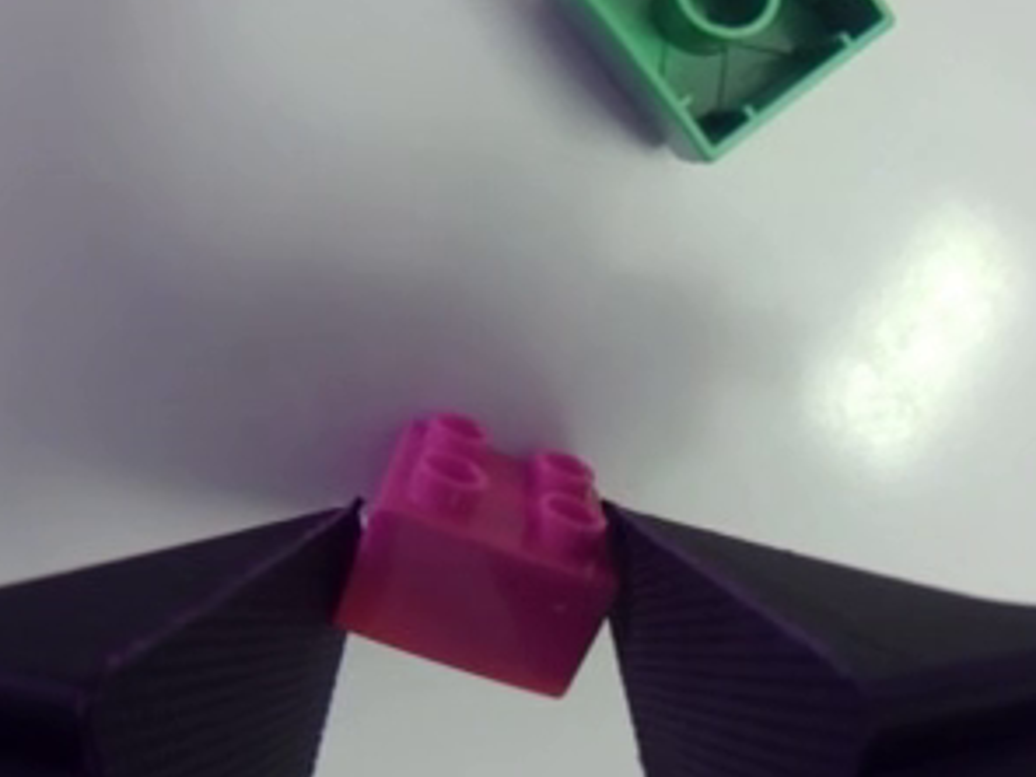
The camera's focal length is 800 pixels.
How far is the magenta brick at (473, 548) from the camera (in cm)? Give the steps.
Physical size: about 3.9 cm
Endpoints: (362, 511), (611, 594)
Apparent size = sqrt((611 - 362)^2 + (594 - 511)^2) = 262 px
Depth = focal length * physical size / apparent size = 800 * 3.9 / 262 = 11.9 cm
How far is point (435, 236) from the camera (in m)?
0.115
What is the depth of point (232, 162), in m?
0.114
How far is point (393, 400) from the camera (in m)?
0.121
